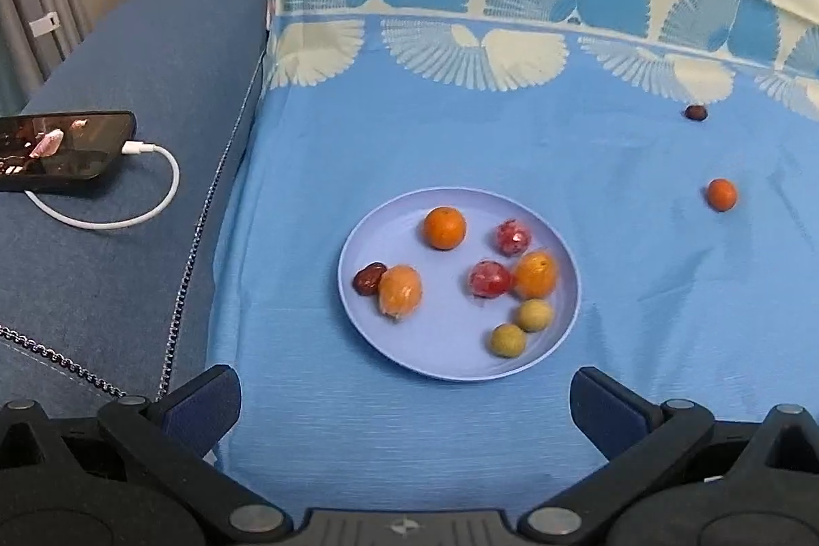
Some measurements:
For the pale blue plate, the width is 20.0cm.
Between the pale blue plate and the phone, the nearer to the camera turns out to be the phone.
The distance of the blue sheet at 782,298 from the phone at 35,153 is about 66.4cm.
